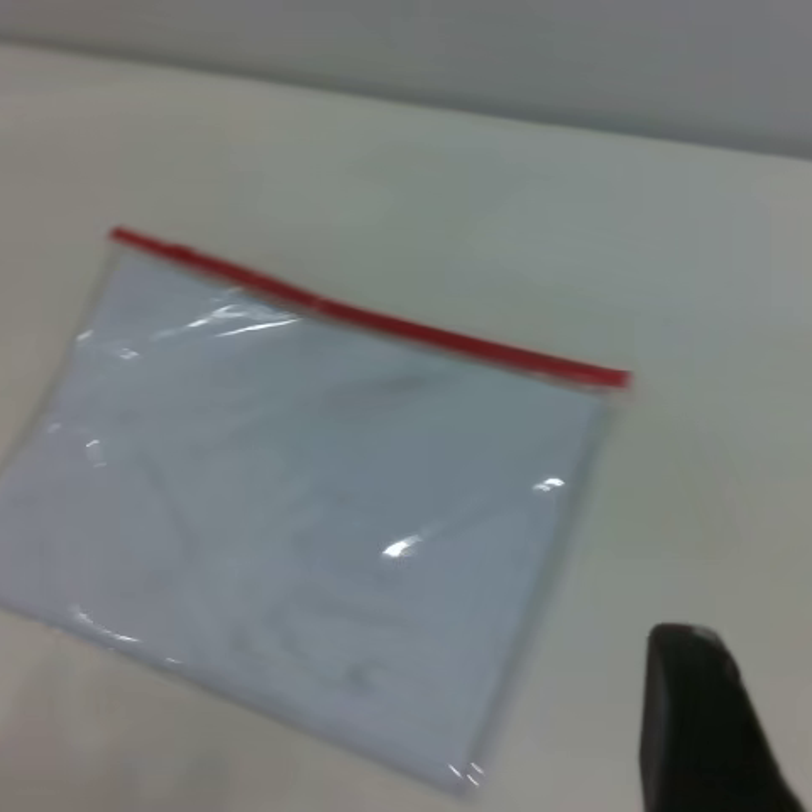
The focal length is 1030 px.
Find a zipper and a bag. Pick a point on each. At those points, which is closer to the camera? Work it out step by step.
Zipper: at (361, 318), depth ≈ 60.6 cm
Bag: at (312, 525), depth ≈ 54.1 cm
Compare the depths: 54.1 < 60.6
Closer to the camera: bag
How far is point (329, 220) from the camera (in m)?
0.654
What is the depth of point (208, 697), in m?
0.501
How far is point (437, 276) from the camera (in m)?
0.619
